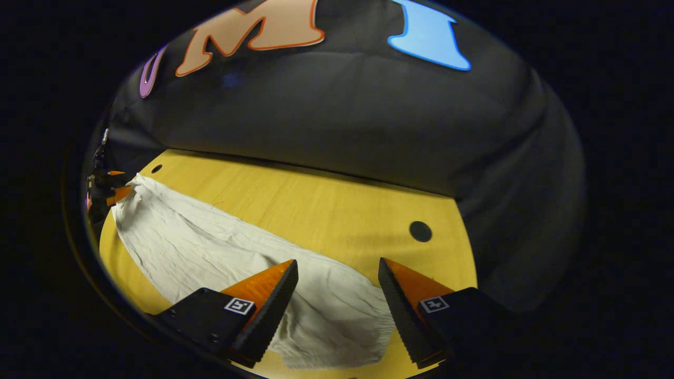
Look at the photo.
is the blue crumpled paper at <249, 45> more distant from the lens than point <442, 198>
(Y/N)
I can't tell, because I don't see any blue crumpled paper.
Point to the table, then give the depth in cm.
<326, 205>, 32.0 centimetres
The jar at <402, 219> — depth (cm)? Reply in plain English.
No jar in view, so I can't say.
